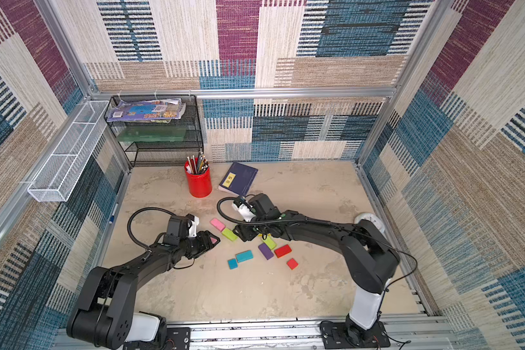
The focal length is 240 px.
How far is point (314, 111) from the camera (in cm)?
106.3
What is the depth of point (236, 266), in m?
0.906
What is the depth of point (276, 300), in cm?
82.9
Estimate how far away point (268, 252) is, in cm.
92.6
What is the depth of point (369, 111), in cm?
106.4
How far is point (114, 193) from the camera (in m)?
1.154
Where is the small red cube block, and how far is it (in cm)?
(291, 263), 90.8 cm
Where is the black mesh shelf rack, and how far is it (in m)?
(149, 135), 0.953 m
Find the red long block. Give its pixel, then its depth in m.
(285, 249), 0.936 m
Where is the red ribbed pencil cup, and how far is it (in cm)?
(200, 185), 108.1 cm
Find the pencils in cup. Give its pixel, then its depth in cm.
(199, 164), 104.7 cm
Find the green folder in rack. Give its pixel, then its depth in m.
(129, 134), 1.017 m
